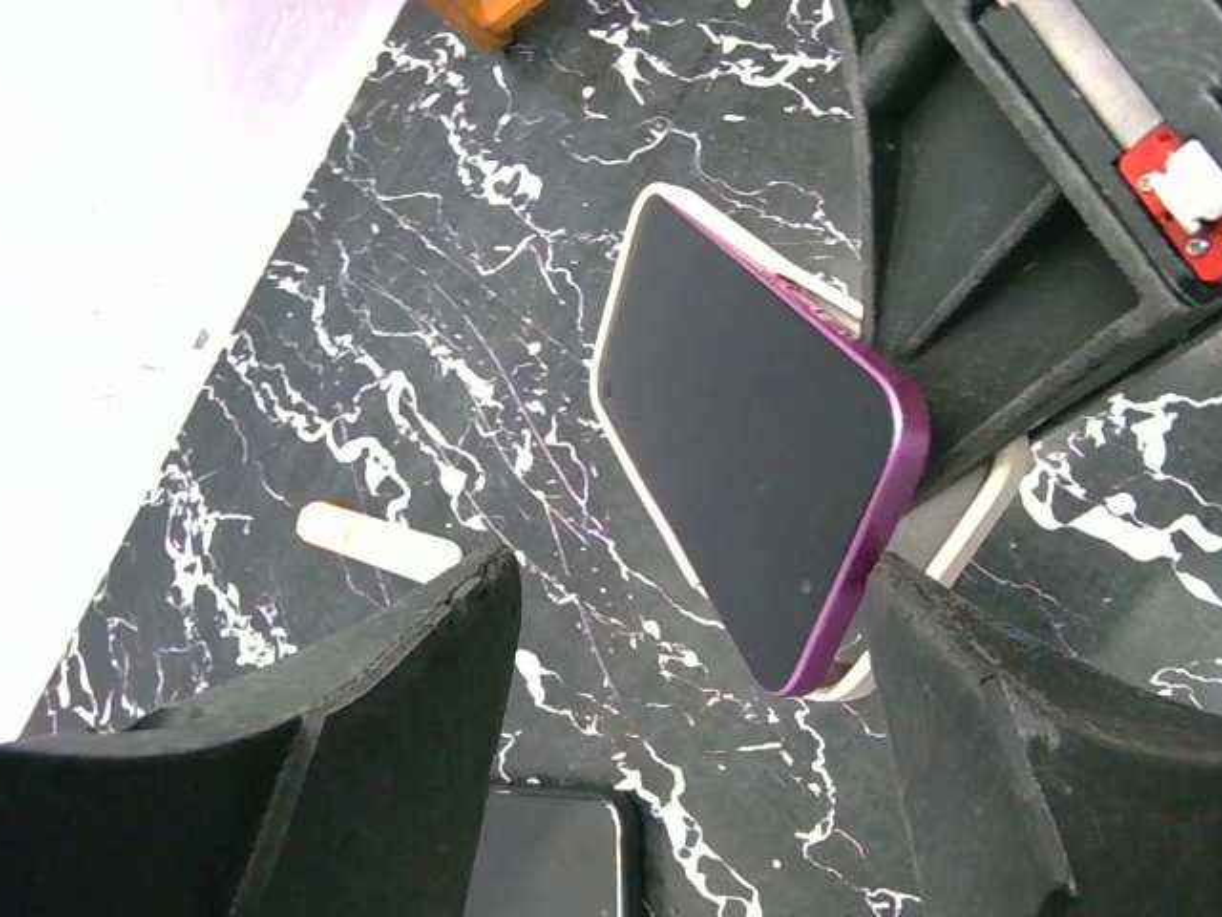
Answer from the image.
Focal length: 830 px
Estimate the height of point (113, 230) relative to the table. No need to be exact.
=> 75 mm
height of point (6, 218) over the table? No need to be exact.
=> 124 mm
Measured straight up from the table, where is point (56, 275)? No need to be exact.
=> 91 mm
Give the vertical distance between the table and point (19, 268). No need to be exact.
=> 109 mm
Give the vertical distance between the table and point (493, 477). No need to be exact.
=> 0 mm
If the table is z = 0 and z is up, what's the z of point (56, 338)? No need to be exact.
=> 77 mm
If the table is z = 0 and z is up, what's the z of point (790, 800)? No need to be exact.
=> 0 mm
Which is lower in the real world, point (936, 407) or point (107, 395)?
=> point (107, 395)
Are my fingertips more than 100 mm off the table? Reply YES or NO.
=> YES
